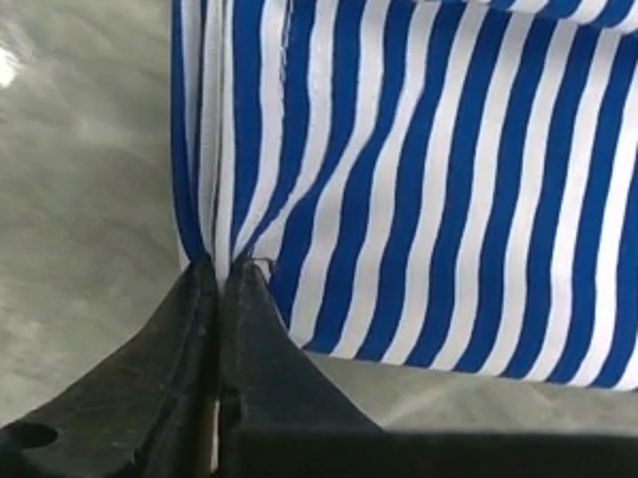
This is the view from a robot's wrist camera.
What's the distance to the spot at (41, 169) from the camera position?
16 cm
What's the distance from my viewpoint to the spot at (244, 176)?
15 cm
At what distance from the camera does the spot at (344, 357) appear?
17 cm
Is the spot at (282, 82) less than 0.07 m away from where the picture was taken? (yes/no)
no
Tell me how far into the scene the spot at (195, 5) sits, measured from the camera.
15 cm
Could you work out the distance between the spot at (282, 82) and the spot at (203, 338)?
6 cm
